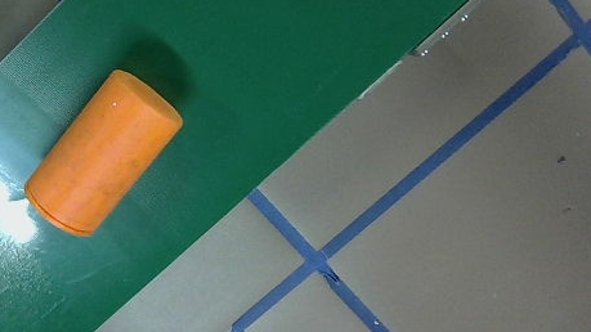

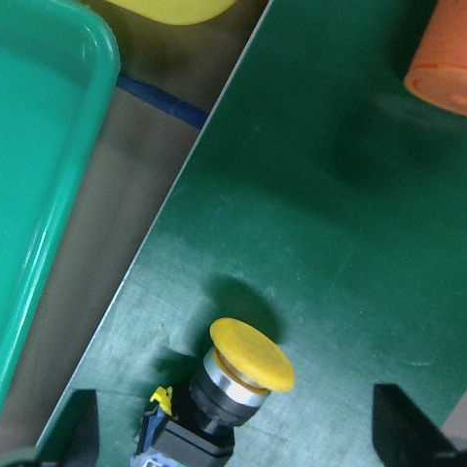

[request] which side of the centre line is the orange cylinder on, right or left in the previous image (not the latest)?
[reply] Left
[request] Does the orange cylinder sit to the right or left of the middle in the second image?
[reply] Right
